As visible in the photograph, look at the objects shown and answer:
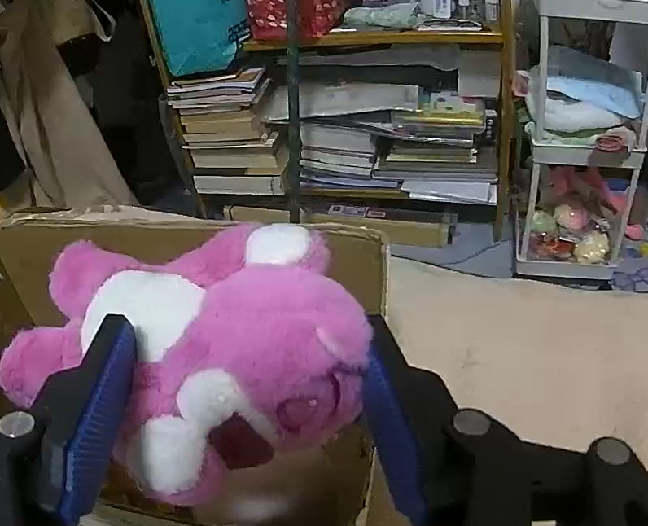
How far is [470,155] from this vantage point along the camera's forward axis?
958 millimetres

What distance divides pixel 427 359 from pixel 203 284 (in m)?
0.21

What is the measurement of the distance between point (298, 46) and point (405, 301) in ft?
2.10

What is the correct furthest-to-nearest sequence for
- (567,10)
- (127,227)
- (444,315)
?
1. (567,10)
2. (444,315)
3. (127,227)

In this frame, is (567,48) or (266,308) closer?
(266,308)

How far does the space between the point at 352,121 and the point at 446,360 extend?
740 mm

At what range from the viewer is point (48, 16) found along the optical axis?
831mm

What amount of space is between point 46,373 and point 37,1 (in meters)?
1.01

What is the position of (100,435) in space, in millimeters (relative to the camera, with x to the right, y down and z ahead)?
(-40, 33, 83)

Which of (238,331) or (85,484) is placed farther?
(238,331)

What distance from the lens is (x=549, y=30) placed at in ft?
2.66

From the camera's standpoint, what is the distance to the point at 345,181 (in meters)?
1.03

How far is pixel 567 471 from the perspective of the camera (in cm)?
7.6

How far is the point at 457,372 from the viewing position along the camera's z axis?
29.9cm

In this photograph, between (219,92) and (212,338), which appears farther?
(219,92)

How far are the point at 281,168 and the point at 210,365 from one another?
3.131ft

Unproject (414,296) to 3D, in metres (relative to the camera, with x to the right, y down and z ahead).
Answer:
(0.065, 0.025, 0.358)

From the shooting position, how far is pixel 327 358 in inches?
4.28

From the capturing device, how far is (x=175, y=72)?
91.3 cm

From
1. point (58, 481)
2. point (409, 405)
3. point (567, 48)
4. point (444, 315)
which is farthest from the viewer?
point (567, 48)

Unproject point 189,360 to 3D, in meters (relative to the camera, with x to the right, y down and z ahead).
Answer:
(-0.031, 0.023, 0.114)

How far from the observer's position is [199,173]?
1.08 m

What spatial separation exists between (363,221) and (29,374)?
962mm
